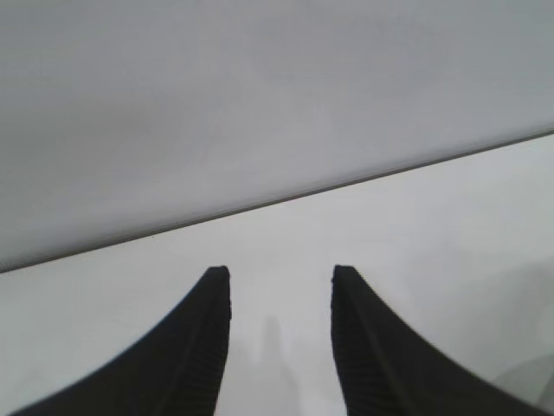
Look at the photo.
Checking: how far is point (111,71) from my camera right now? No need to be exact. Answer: 20 centimeters
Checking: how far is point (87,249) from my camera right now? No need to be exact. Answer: 32 centimeters
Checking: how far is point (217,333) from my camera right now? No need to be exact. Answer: 10 centimeters
